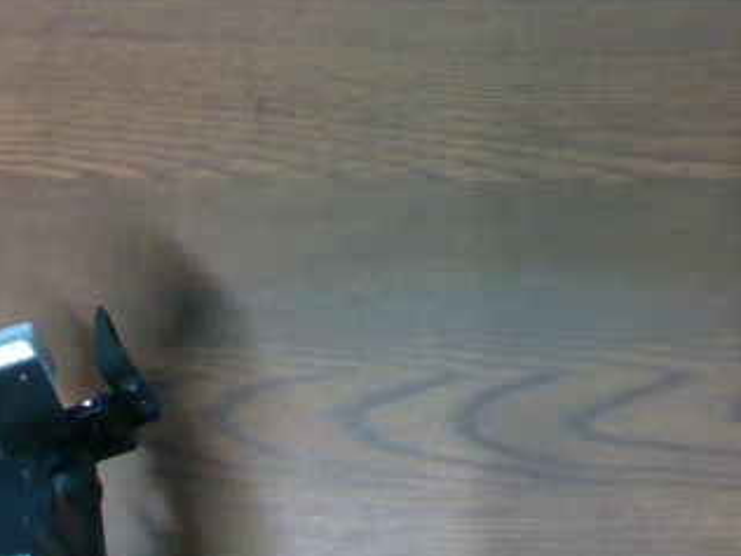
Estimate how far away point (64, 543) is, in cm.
60.5
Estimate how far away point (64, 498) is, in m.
0.605
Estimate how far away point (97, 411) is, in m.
0.691
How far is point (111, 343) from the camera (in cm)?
72.7
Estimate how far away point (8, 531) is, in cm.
57.5
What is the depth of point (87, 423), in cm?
69.9
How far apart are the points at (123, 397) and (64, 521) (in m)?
0.134
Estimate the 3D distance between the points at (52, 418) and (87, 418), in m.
0.022
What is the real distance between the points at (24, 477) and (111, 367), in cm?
12.3
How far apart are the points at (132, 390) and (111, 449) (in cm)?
4.6
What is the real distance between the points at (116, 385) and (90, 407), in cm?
3.3
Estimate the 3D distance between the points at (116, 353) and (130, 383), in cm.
2.3
